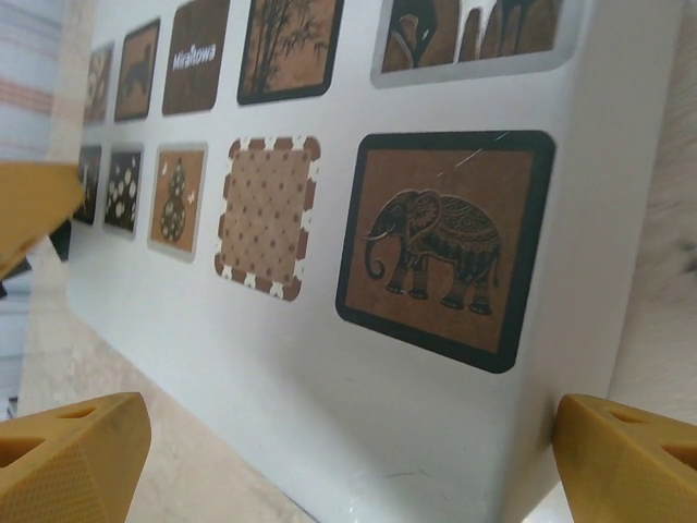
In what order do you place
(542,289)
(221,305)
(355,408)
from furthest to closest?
(221,305) > (355,408) > (542,289)

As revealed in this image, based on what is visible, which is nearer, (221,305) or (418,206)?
(418,206)

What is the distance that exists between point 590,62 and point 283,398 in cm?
9.7

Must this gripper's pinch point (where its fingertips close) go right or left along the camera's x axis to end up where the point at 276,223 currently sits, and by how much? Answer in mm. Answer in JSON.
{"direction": "left", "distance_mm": 19}

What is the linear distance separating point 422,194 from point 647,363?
9.2 centimetres

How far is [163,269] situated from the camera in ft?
0.49

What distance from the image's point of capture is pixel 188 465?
0.964ft

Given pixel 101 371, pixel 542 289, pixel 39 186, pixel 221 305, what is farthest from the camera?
pixel 101 371

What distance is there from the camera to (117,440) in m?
0.08

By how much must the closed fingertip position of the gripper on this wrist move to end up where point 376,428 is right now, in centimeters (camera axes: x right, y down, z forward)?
(0.6, 0.2, -0.4)

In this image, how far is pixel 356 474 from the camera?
0.09 metres

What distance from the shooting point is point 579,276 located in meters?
0.09

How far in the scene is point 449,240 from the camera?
82mm

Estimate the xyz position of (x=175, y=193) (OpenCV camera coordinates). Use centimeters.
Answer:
(-5.9, -2.3, 14.7)

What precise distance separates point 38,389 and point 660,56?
714mm

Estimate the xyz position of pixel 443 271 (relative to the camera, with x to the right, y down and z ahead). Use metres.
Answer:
(0.019, 0.002, 0.083)

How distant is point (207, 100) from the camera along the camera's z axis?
13.6 centimetres

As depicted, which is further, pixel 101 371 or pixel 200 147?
pixel 101 371

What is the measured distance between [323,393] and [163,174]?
0.10 metres

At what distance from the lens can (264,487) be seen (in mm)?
237

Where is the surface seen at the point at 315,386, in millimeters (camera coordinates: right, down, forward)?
(-7, 30, 102)

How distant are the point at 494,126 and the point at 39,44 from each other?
798mm

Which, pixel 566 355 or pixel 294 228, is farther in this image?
pixel 294 228

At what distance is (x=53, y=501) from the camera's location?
0.07 meters

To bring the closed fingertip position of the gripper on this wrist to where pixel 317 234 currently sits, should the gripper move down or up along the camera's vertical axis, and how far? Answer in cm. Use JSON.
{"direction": "up", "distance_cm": 4.0}

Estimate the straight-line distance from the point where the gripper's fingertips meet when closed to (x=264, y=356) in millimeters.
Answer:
31

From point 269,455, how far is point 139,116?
13.8 cm
